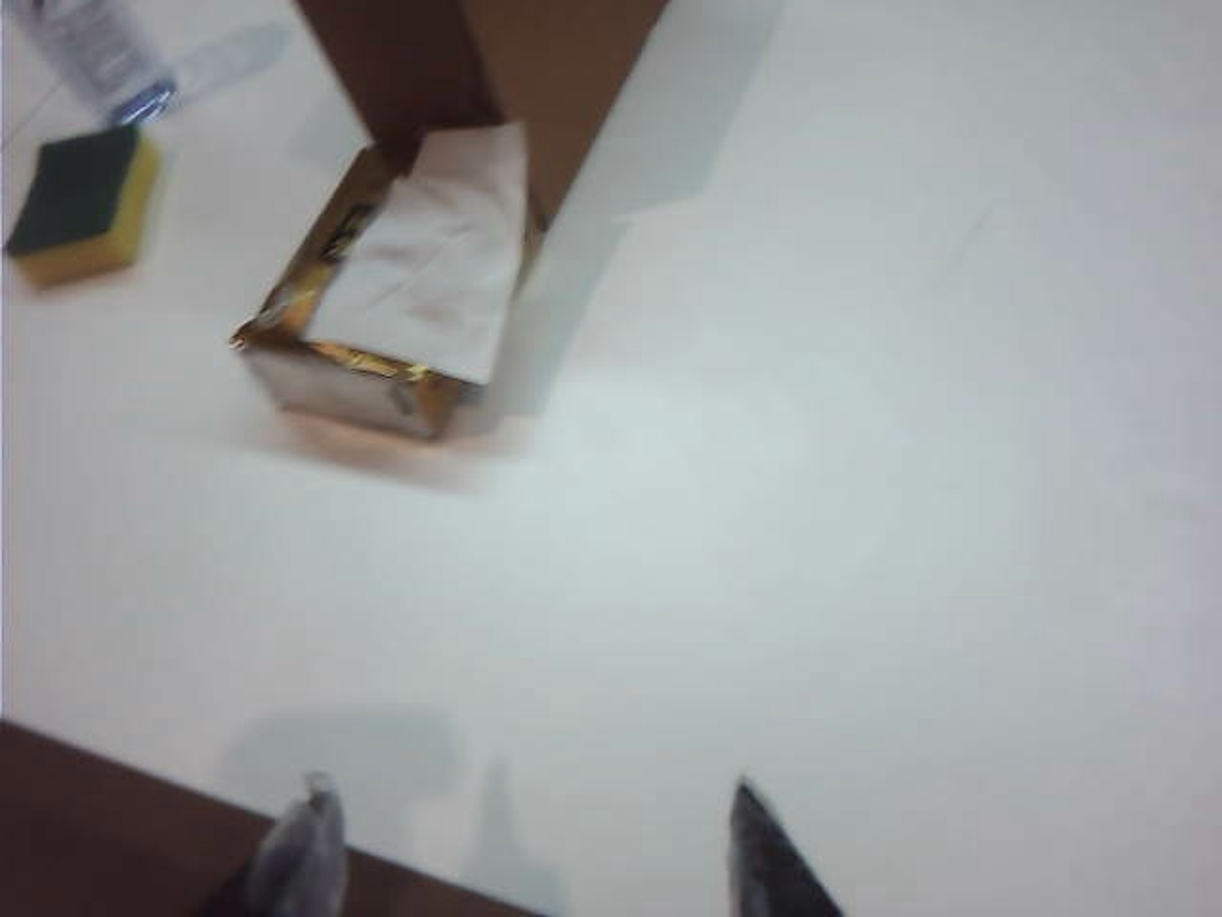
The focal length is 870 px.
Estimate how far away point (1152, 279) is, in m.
0.400
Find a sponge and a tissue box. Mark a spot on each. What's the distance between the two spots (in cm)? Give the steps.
Sponge: pixel (83, 199), depth ~ 54.3 cm
Tissue box: pixel (394, 297), depth ~ 40.6 cm
Offset in the image plane ~ 24.5 cm
Depth offset = 54.3 - 40.6 = 13.7 cm
Straight-line distance = sqrt(offset in the image plane**2 + depth offset**2) = sqrt(24.5**2 + 13.7**2) = 28.1 cm
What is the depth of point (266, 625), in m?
0.395
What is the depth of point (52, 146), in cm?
57.8
